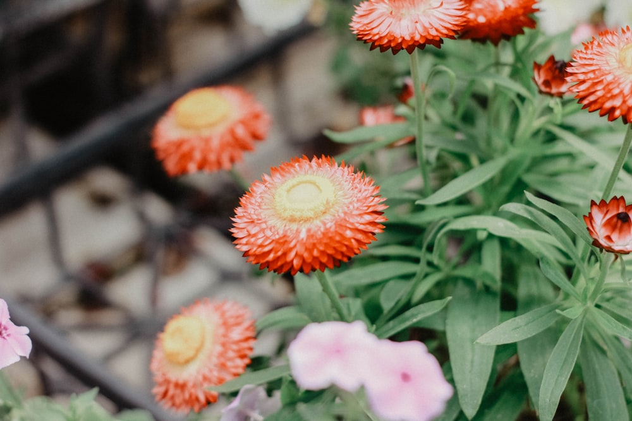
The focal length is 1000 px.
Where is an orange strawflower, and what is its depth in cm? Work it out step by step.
Position in the image: (307, 216)
Edges: (232, 234), (383, 197)
Size in pixels = √((383 - 232)² + (234 - 197)²) = 155 px
Actual size ≈ 5.0 cm
Depth = focal length · actual size / size in pixels = 1000 · 5.0 / 155 = 32.3 cm
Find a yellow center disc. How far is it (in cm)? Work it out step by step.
Position in the image: (304, 198)
Edges: (274, 206), (335, 190)
Size in pixels = √((335 - 274)² + (206 - 190)²) = 63 px
Actual size ≈ 2.0 cm
Depth = focal length · actual size / size in pixels = 1000 · 2.0 / 63 = 31.7 cm
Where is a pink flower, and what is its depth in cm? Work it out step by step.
Position in the image: (332, 355)
Edges: (289, 365), (376, 344)
Size in pixels = √((376 - 289)² + (365 - 344)²) = 89 px
Actual size ≈ 2.5 cm
Depth = focal length · actual size / size in pixels = 1000 · 2.5 / 89 = 28.1 cm
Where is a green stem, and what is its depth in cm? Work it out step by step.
Position in the image: (419, 117)
Edges: (415, 48), (425, 195)
Size in pixels = √((425 - 415)² + (195 - 48)²) = 147 px
Actual size ≈ 5.4 cm
Depth = focal length · actual size / size in pixels = 1000 · 5.4 / 147 = 36.7 cm
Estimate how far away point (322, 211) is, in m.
0.321
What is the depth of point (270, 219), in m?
0.323
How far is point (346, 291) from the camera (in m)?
0.417
